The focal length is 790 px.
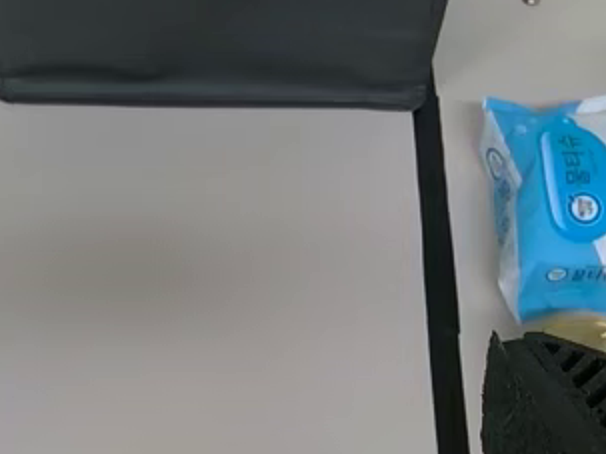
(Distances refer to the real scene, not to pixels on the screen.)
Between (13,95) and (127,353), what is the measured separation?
0.207m

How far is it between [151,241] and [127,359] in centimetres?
8.0

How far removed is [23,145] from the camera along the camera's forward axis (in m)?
0.528

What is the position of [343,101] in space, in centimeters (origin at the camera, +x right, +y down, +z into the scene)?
(2.7, -8.5, 55.0)

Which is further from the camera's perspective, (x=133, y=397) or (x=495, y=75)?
(x=495, y=75)

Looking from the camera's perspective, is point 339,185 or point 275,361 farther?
point 339,185

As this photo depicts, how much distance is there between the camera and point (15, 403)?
0.437 meters

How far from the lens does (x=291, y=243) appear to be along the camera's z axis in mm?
500

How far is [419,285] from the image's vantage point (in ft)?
1.607

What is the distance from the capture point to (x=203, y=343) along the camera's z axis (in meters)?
0.462

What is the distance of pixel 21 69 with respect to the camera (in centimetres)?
53.2

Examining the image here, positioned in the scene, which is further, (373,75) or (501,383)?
(373,75)

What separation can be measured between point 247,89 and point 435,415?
9.84 inches

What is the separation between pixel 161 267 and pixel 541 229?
227 millimetres

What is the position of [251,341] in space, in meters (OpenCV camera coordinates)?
(-0.031, 0.068, 0.464)

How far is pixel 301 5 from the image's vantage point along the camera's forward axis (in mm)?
484

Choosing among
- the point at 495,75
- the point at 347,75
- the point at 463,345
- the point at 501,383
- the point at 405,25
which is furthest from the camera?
the point at 495,75

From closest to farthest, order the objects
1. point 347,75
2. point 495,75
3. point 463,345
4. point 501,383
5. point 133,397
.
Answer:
point 501,383 → point 133,397 → point 463,345 → point 347,75 → point 495,75

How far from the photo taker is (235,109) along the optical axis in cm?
55.1

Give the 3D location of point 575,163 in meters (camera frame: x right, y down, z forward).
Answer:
(0.158, -0.036, 0.468)

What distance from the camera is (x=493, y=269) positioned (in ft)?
1.637

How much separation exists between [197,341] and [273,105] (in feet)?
0.588

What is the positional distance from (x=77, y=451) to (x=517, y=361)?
14.62 inches
